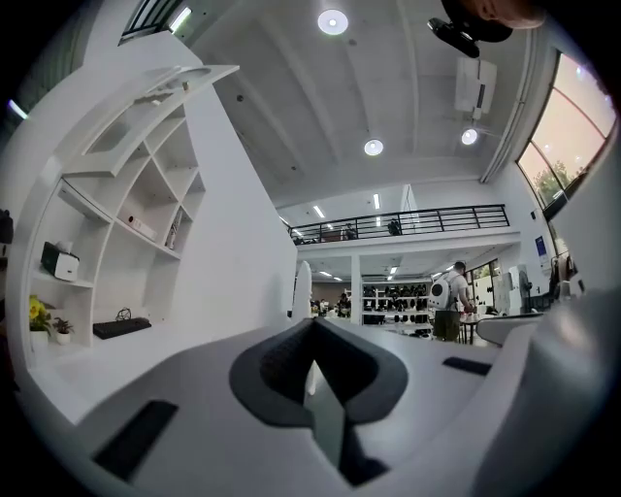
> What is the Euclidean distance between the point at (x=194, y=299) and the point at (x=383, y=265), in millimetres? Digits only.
5600
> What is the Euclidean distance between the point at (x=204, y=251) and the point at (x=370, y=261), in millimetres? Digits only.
4741
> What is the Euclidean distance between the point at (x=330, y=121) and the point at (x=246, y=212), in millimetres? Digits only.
4353
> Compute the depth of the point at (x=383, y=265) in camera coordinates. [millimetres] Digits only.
5196
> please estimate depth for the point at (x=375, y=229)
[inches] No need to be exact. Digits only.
181
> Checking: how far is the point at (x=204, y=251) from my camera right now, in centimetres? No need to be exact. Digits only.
113
